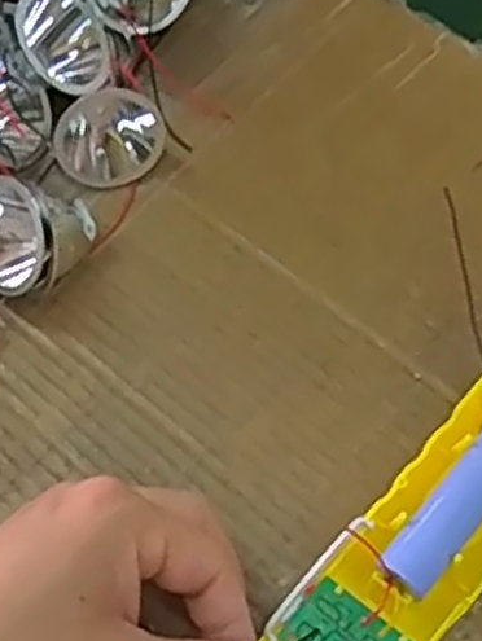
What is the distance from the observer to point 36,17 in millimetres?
372

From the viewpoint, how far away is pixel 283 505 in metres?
0.34

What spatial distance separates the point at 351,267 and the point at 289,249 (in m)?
0.03

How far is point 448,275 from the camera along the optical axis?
1.210 feet

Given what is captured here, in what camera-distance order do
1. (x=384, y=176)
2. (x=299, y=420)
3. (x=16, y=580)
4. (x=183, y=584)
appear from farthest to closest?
(x=384, y=176) > (x=299, y=420) > (x=183, y=584) > (x=16, y=580)

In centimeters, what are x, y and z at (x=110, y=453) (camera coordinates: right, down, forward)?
(-4.7, 4.9, 34.9)

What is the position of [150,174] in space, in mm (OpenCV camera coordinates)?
(-37, -60, 397)

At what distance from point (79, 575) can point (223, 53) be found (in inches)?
9.77

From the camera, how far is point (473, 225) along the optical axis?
14.70 inches

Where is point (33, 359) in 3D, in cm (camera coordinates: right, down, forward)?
(-7.9, 1.5, 36.7)

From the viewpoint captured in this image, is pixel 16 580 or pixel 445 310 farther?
pixel 445 310

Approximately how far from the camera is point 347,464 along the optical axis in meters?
0.34

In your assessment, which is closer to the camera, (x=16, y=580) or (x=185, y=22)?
(x=16, y=580)

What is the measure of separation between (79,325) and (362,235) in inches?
4.50

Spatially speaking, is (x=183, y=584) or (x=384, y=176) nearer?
(x=183, y=584)

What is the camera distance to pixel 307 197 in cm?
38.7

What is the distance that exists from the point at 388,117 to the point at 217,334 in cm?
11.6

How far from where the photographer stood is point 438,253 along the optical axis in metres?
0.37

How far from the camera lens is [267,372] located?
360 mm

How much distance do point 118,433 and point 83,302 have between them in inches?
2.21

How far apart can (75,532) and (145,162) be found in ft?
0.59

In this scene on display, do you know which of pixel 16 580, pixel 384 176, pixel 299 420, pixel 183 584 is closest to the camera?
pixel 16 580

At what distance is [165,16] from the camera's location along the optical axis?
0.39 metres
